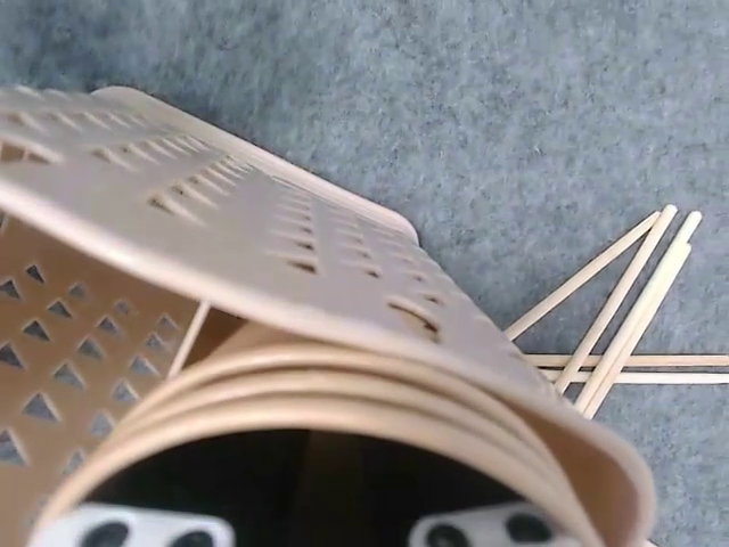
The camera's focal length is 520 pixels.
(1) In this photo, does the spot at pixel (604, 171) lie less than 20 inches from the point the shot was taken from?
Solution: yes
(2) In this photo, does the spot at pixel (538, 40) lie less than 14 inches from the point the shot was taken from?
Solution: yes
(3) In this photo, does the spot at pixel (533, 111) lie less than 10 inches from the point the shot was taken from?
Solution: yes
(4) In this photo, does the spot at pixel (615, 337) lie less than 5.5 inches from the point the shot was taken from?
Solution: no
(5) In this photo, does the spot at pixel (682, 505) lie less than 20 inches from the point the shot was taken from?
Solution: yes
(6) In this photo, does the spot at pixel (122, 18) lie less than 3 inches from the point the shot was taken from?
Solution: no
